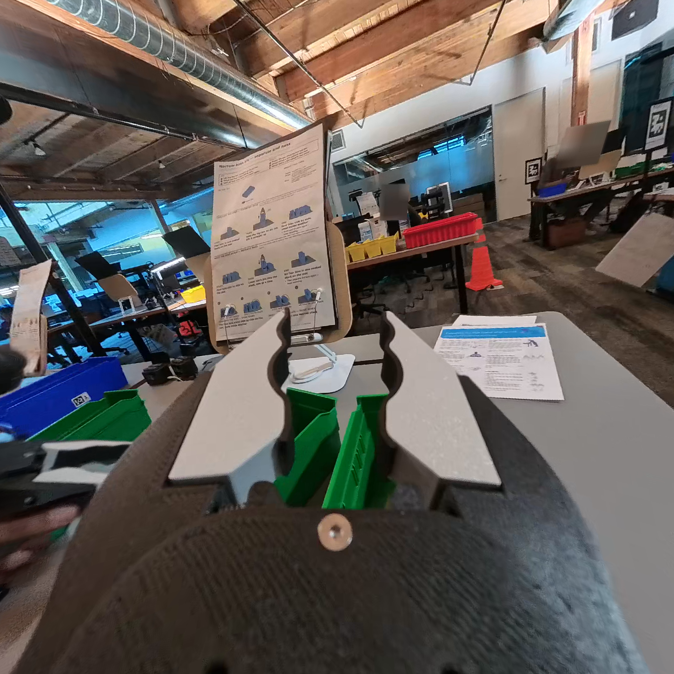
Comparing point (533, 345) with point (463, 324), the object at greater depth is point (463, 324).
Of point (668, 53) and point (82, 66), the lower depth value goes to point (82, 66).
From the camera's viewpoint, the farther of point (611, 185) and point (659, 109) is point (611, 185).
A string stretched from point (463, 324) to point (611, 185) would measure 3.8 m.
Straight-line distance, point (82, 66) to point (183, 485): 3.6 m.
